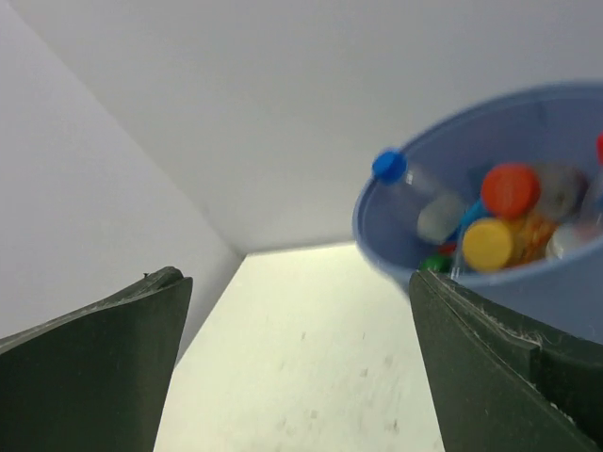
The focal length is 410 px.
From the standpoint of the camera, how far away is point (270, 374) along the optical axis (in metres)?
0.681

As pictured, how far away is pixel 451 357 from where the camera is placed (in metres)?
0.109

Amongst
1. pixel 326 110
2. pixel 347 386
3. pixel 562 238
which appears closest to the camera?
pixel 562 238

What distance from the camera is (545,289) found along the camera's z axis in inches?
9.43

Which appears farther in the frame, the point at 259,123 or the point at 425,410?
the point at 259,123

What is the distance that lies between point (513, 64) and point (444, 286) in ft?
1.569

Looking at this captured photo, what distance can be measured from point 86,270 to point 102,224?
96 millimetres

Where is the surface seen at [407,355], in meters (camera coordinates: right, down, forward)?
(0.147, 0.179, 0.563)

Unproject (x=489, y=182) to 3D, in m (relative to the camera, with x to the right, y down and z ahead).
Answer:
(0.147, -0.034, 0.316)

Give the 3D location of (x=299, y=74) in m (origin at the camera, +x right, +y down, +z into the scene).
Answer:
(-0.003, -0.230, 0.622)

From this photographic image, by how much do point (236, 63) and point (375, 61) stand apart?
0.750ft

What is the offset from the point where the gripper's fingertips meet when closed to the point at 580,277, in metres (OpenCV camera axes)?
(0.164, 0.012, 0.084)

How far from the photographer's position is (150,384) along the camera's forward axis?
0.374ft

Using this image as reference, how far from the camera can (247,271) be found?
97.6 centimetres

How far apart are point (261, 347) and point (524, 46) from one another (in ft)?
2.005

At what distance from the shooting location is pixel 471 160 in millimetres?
431

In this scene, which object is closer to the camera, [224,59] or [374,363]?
[374,363]

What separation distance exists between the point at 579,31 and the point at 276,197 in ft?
1.836

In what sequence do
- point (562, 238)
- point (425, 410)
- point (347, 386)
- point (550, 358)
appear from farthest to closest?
1. point (347, 386)
2. point (425, 410)
3. point (562, 238)
4. point (550, 358)

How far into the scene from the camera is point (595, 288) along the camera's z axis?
24.1 cm

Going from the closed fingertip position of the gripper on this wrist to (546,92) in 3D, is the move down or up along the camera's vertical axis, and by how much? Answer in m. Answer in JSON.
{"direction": "up", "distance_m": 0.139}

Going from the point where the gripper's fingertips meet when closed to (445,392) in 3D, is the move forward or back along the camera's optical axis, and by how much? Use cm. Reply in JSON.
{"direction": "back", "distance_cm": 3.5}

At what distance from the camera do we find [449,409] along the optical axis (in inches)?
4.39

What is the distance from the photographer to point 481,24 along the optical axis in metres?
0.472

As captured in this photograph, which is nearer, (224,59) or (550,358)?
(550,358)

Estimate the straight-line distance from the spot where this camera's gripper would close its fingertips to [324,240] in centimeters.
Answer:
72.8

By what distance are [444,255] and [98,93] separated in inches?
30.39
